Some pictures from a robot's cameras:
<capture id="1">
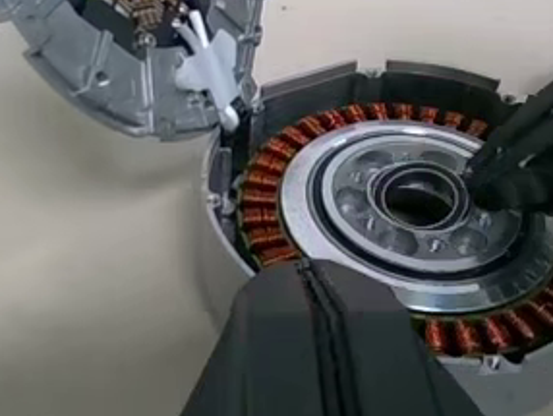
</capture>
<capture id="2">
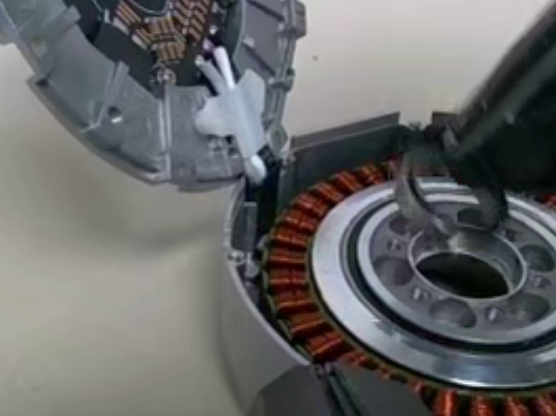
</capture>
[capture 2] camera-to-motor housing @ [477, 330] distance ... 5.7 inches.
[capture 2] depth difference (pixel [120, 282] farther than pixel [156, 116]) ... 1.3 inches.
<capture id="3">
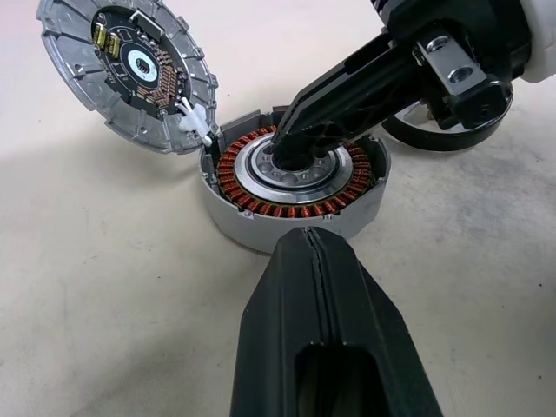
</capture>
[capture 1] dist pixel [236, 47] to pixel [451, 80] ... 2.2 inches.
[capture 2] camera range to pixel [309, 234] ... 6.6 inches.
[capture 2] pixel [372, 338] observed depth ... 5.7 inches.
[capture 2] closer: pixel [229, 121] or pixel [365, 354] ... Pixel [365, 354].
